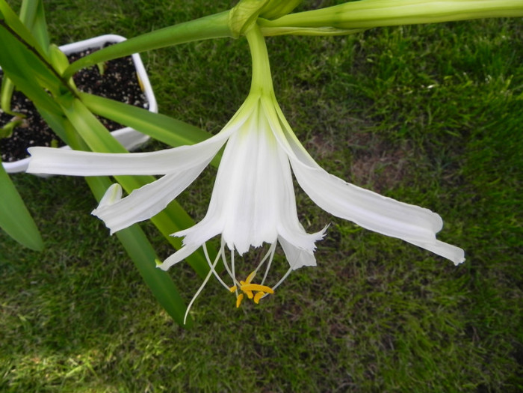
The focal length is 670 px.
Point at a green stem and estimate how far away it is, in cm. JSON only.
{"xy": [159, 40], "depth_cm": 29.0}
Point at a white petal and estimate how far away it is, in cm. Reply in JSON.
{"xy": [124, 159], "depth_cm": 24.7}
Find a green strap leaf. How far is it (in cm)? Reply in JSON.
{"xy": [131, 183], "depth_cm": 34.5}
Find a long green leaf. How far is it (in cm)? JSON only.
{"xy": [134, 240], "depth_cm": 35.5}
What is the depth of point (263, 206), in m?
0.257
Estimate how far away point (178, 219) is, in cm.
34.9
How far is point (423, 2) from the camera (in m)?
0.245
